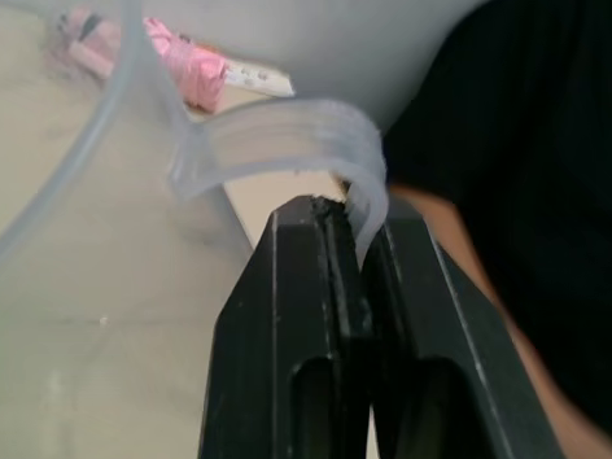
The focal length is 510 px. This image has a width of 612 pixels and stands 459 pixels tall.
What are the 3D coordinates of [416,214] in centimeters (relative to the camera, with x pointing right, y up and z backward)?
(1.7, 0.2, -7.7)

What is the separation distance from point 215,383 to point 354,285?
20 mm

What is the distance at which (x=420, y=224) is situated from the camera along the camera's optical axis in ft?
0.25

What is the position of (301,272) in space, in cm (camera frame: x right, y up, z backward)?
(-0.1, -0.6, -6.8)

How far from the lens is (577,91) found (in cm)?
58.9

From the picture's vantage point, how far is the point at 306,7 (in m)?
0.69

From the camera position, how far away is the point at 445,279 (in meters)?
0.07

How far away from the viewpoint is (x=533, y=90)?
613mm

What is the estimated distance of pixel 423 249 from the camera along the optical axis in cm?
7.3

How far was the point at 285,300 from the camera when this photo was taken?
65mm

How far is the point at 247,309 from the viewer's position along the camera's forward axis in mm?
65

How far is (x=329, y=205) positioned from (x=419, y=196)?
57.9cm

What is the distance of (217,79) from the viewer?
527 mm

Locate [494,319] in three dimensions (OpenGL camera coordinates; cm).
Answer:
(2.5, -1.2, -6.8)

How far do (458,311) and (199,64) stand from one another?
0.49 metres
